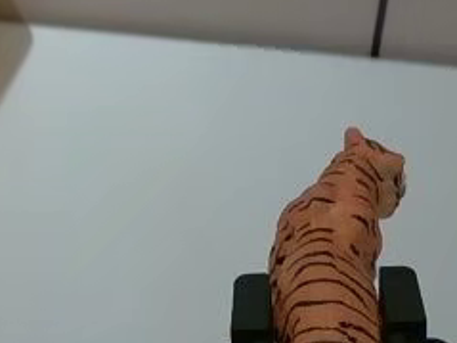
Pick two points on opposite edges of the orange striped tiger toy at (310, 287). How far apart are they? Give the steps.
Real span ~ 2.3 cm
Edge pixels: (271, 286), (378, 291)
Apparent span = sqrt((378 - 271)**2 + (291 - 286)**2) = 107 px
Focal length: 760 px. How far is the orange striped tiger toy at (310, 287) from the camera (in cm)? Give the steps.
Distance from the camera = focal length * real span / apparent span = 760 * 2.3 / 107 = 16.3 cm
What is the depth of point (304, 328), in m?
0.152
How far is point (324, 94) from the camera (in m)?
0.355
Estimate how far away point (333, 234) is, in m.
0.166
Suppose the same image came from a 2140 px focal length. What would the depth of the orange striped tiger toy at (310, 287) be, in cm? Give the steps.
Distance from the camera = focal length * real span / apparent span = 2140 * 2.3 / 107 = 46.0 cm
